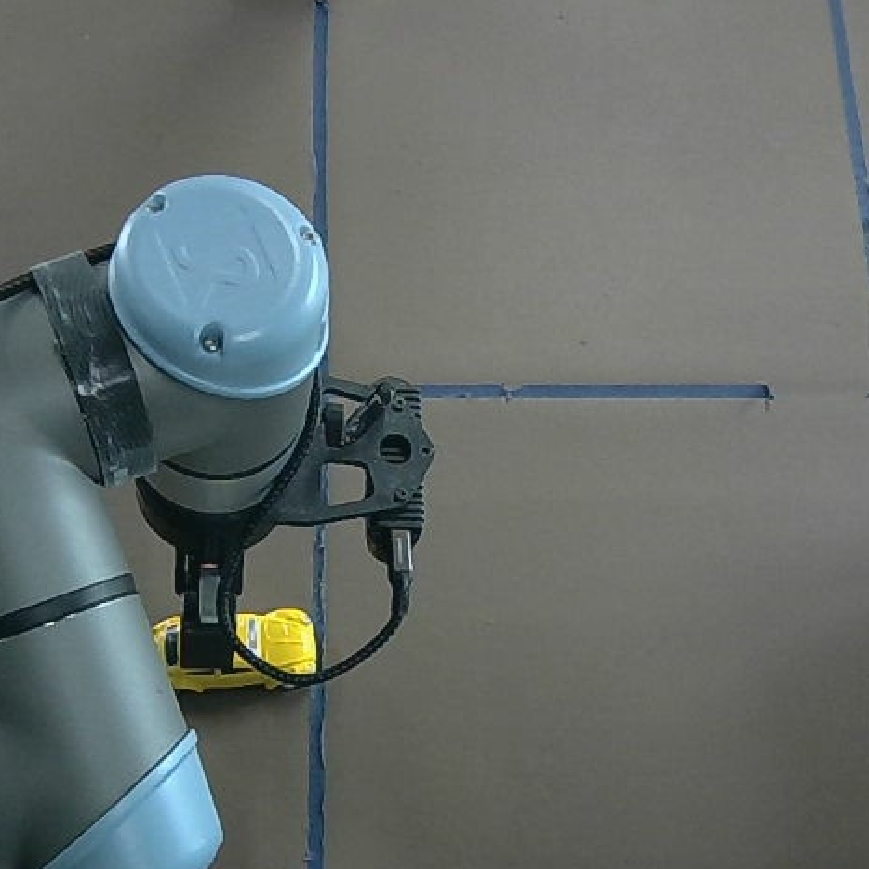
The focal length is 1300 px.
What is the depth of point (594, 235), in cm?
94.2
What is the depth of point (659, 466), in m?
0.884
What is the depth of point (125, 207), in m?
0.946
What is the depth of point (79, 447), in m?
0.454
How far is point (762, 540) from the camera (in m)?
0.861
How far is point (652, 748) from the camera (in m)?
0.814
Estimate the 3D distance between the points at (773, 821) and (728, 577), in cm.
15.9
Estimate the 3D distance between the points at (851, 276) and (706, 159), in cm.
13.9
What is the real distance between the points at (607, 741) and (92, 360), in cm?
48.4
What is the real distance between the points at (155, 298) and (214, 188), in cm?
4.8
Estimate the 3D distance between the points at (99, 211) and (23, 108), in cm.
11.1
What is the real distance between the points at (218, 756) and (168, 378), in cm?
40.1
